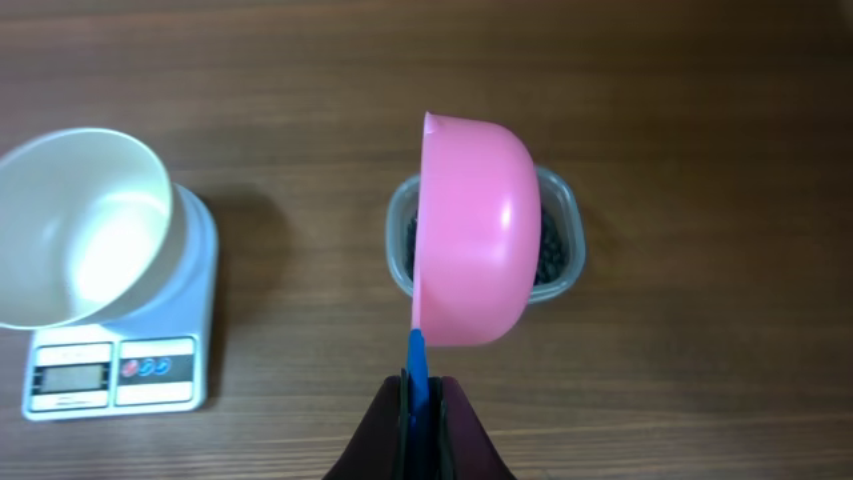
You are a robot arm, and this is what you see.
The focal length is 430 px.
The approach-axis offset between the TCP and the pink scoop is 2.9 centimetres.
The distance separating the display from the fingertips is 41.6 centimetres.
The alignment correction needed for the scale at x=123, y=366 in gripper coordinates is 26.2 centimetres to the left and 18.5 centimetres down.
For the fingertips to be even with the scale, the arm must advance 22.0 centimetres.
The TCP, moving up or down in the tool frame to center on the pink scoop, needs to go 3.5 centimetres up.
